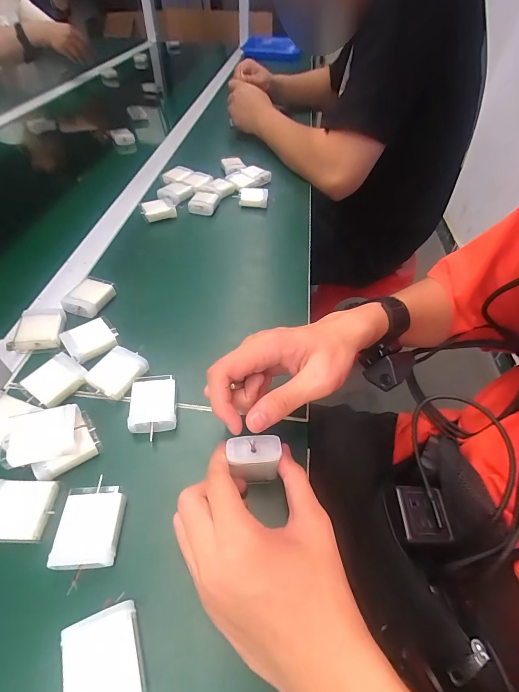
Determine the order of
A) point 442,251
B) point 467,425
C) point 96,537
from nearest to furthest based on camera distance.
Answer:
point 96,537 < point 467,425 < point 442,251

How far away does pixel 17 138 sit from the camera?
4.170ft

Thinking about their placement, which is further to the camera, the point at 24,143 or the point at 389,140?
the point at 24,143

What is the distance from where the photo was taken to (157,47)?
60.19 inches

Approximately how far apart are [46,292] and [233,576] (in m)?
0.397

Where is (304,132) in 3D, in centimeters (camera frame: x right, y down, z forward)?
(9.0, -42.9, 66.4)

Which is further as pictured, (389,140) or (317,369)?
(389,140)

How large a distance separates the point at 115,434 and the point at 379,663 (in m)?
0.251

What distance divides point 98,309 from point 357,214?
642 millimetres

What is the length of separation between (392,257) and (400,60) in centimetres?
44.9

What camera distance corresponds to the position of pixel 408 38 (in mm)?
501

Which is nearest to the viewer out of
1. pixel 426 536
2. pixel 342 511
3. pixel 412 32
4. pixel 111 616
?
pixel 111 616

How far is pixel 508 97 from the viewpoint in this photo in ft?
4.534

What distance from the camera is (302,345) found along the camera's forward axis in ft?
0.836

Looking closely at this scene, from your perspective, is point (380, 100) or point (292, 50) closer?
point (380, 100)

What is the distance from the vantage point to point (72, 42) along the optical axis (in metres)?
1.114

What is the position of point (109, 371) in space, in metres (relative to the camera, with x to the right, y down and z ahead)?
(-0.149, 0.025, 0.327)

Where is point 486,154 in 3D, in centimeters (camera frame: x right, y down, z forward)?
(104.0, -87.9, 151.6)

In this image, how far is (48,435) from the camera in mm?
267

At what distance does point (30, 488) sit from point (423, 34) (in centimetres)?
76.7

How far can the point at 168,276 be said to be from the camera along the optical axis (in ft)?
1.840

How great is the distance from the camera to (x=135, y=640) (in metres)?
0.200

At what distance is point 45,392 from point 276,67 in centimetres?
162.7
